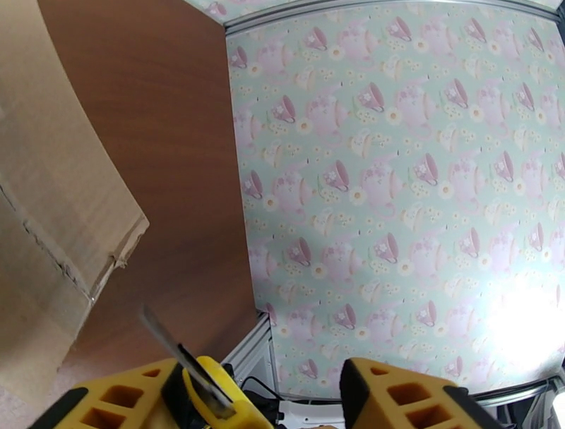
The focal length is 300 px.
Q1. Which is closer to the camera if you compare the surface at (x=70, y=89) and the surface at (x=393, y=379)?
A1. the surface at (x=393, y=379)

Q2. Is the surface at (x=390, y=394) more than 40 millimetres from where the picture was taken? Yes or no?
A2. yes

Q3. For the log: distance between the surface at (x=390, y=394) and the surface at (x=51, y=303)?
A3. 138 millimetres

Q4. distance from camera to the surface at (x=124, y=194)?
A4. 160 millimetres

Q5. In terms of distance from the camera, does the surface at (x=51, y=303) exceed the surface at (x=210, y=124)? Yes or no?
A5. no

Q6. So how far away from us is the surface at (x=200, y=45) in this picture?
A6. 496 millimetres

